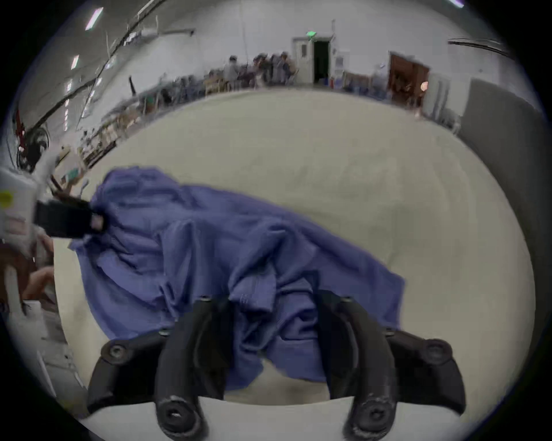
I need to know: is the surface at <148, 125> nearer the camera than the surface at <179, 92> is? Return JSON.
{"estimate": true}
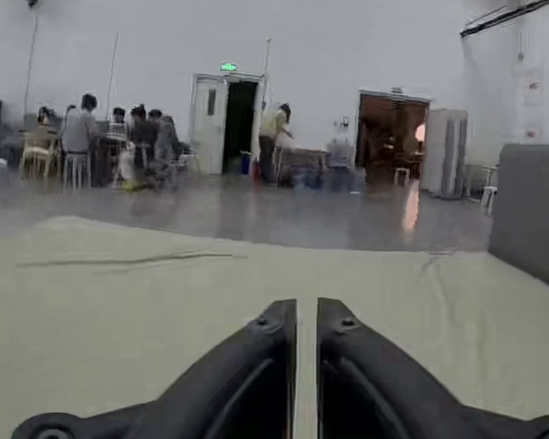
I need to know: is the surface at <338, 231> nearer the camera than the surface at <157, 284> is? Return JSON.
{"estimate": false}
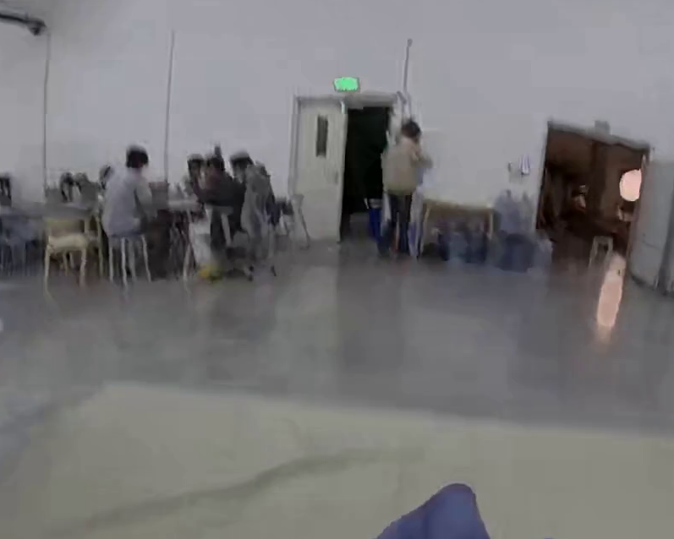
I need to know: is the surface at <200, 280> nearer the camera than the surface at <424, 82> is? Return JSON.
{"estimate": true}
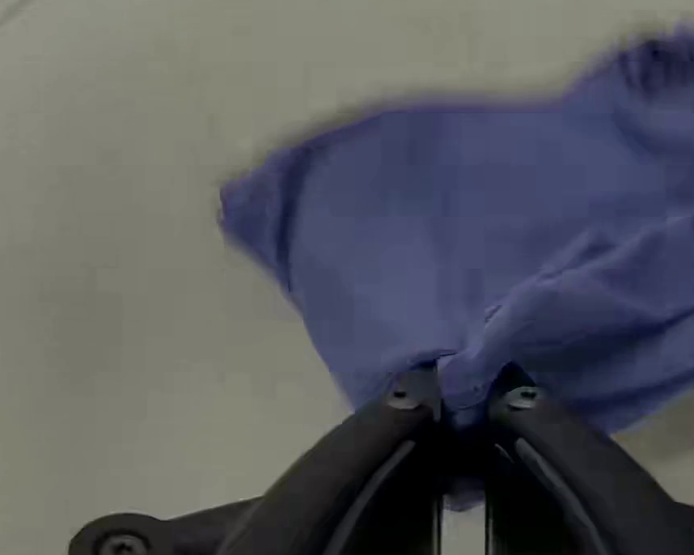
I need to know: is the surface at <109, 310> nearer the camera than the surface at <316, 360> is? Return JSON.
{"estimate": false}
